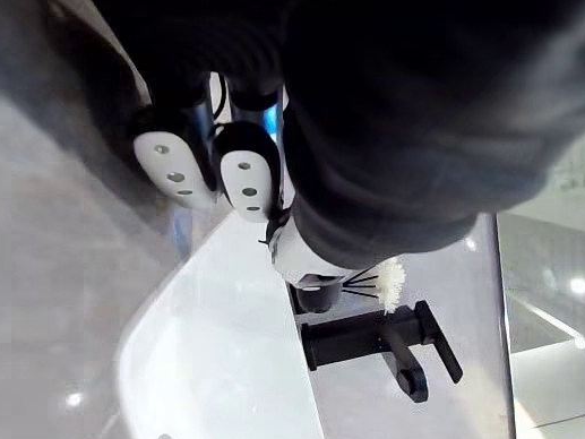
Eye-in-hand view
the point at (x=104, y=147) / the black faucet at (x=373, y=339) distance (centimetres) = 40.6
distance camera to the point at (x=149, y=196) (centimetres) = 14.8
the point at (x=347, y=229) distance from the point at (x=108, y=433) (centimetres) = 14.1
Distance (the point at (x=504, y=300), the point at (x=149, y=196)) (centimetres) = 54.7
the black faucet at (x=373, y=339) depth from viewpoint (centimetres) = 43.7
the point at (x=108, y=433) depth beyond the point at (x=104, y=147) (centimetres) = 3.6
